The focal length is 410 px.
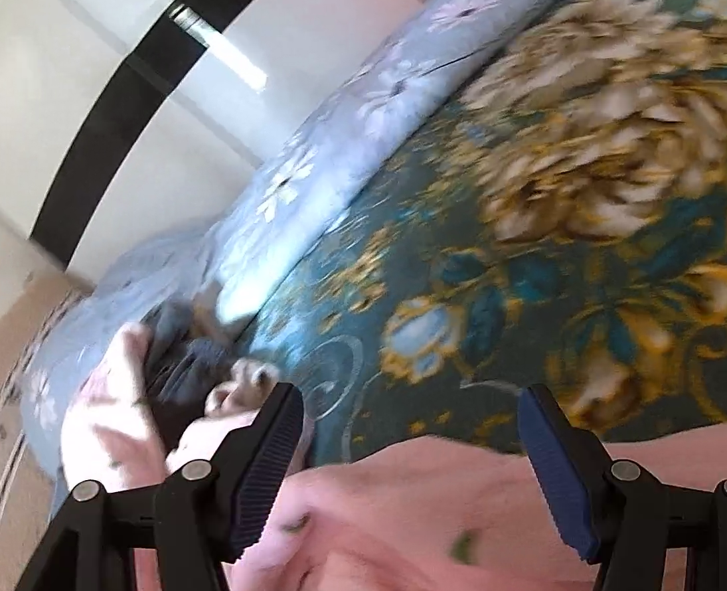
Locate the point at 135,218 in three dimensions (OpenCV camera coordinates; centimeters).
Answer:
(-106.9, -34.2, 166.8)

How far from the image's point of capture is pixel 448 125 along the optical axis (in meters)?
0.469

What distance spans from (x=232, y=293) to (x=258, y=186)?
43.2 cm

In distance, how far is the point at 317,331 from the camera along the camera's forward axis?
1.397 ft

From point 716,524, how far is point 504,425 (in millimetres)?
147

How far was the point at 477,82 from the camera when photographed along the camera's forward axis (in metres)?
0.487

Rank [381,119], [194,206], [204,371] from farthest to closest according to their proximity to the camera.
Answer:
[194,206], [381,119], [204,371]

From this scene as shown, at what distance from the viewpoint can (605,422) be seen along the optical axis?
0.487ft

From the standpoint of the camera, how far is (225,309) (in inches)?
24.85

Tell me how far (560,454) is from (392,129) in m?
0.516

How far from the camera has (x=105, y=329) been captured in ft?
2.925

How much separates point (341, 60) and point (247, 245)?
4.005 ft

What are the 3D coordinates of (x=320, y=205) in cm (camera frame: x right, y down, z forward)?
(-6.2, -12.6, 56.7)

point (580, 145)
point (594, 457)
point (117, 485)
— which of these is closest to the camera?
point (594, 457)

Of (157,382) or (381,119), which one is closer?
(157,382)

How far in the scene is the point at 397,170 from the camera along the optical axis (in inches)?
19.93

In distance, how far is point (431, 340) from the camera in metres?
0.276

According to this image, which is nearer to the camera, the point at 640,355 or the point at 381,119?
the point at 640,355

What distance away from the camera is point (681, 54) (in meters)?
0.211

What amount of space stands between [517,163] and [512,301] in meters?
0.140

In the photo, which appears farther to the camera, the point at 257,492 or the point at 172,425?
the point at 172,425

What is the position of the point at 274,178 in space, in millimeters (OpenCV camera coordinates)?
(-193, -245, 833)

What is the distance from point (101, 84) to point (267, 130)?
2.720 feet
